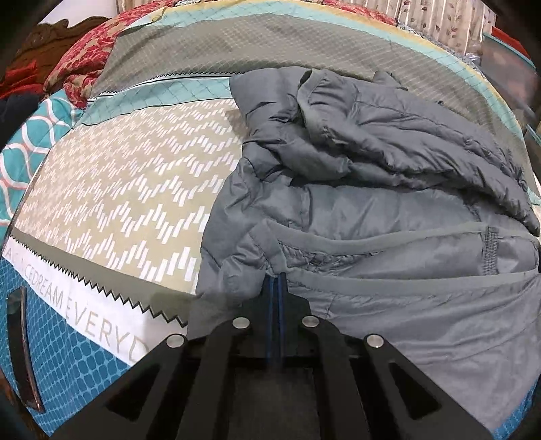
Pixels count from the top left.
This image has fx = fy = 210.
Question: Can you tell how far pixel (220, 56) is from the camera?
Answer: 28.1 centimeters

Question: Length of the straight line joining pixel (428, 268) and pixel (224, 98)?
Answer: 33.1 centimeters

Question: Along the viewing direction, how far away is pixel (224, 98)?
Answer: 26.9 centimeters

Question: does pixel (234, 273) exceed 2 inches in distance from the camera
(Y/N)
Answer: Y

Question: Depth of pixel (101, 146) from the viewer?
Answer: 22.8 centimeters

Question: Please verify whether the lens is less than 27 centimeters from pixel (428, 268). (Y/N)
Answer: Y

